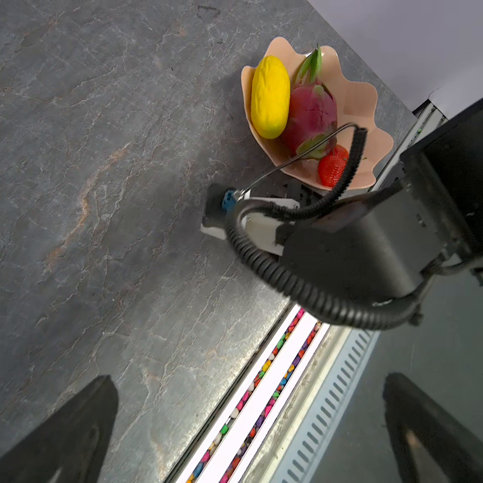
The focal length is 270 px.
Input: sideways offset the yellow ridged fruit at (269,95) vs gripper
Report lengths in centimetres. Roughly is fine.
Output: Right: 4 cm.
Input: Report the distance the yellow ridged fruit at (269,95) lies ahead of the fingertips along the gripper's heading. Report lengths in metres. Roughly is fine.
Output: 0.32 m.
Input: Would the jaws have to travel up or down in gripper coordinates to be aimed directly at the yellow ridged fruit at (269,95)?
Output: Up.
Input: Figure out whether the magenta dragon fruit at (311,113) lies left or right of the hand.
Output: Right.
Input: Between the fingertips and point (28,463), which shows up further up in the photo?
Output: The fingertips.
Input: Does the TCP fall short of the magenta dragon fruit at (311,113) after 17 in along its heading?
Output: No.
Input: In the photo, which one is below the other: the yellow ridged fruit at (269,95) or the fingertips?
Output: The fingertips.
